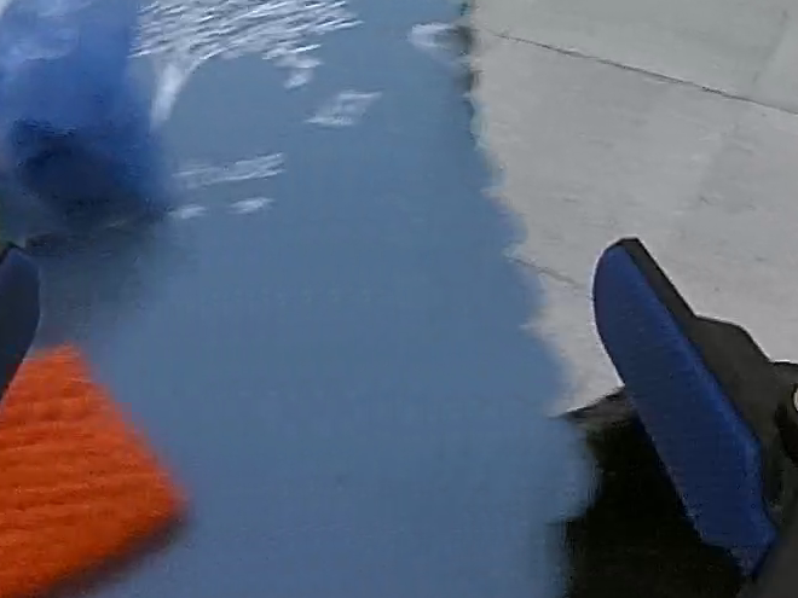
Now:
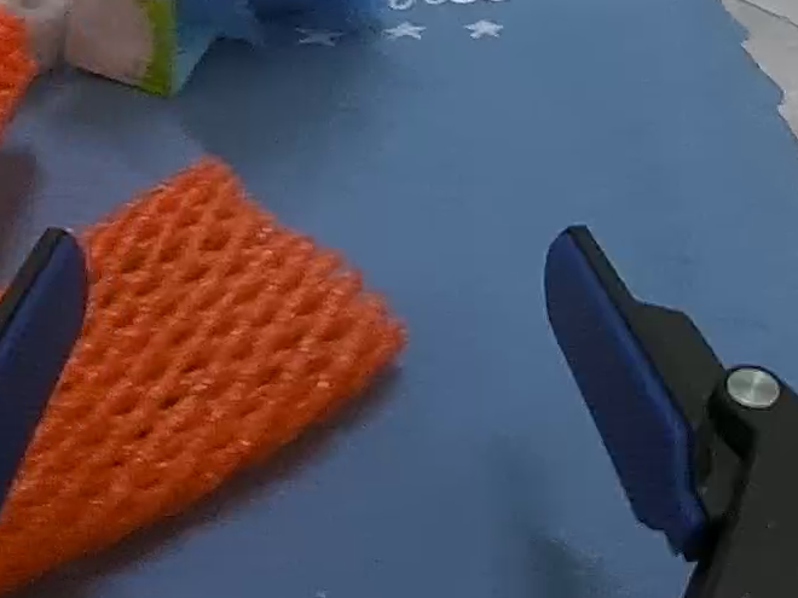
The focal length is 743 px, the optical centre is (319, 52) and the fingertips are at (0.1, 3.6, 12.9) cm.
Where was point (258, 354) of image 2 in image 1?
[65, 502]
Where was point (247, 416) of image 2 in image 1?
[59, 546]
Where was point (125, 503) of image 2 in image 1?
out of view
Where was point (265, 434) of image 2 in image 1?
[71, 560]
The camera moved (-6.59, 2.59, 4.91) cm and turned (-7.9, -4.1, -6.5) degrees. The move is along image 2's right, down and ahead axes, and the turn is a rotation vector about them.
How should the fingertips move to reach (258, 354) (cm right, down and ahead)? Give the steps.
Match in image 1: (65, 502)
Lens distortion: too large to triangulate
Depth by eye ≈ 13.9 cm
Right of the camera ≈ -1.2 cm
Down from the camera ≈ 6.0 cm
Offset = (right, down, depth) − fingertips = (-1.2, 6.0, 13.9) − (0.1, 3.6, 12.9) = (-1.3, 2.4, 1.0) cm
Would the fingertips close on that exact spot? no
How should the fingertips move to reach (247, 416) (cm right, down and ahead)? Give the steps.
Match in image 1: (59, 546)
Lens distortion: too large to triangulate
Depth by eye ≈ 13.0 cm
Right of the camera ≈ -1.4 cm
Down from the camera ≈ 7.0 cm
Offset = (right, down, depth) − fingertips = (-1.4, 7.0, 13.0) − (0.1, 3.6, 12.9) = (-1.5, 3.4, 0.1) cm
Would the fingertips close on that exact spot? no
